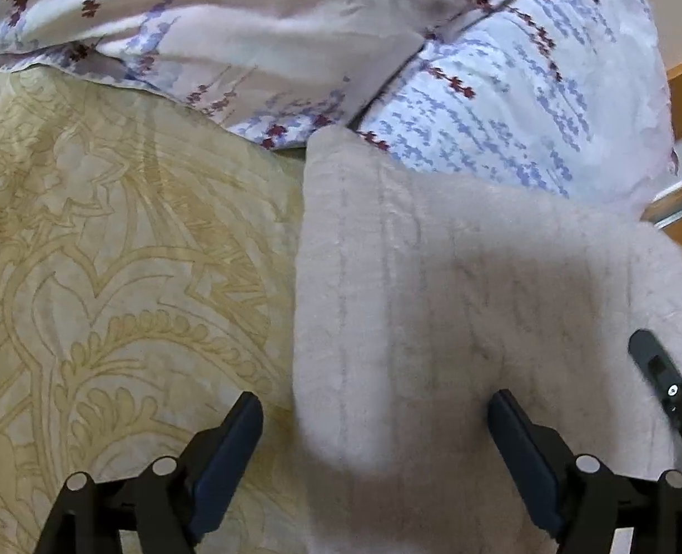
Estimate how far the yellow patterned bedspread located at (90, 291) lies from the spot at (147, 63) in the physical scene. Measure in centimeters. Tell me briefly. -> Close to 11.3 cm.
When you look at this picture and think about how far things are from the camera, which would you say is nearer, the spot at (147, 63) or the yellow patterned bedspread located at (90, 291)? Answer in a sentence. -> The yellow patterned bedspread located at (90, 291) is in front.
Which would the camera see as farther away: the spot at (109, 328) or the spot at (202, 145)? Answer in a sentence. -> It's the spot at (202, 145).
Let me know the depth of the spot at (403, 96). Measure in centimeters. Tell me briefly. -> Approximately 20.1 cm.
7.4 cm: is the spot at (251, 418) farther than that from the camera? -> yes
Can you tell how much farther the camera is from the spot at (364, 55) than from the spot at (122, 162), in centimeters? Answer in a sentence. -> That's about 4.3 cm.
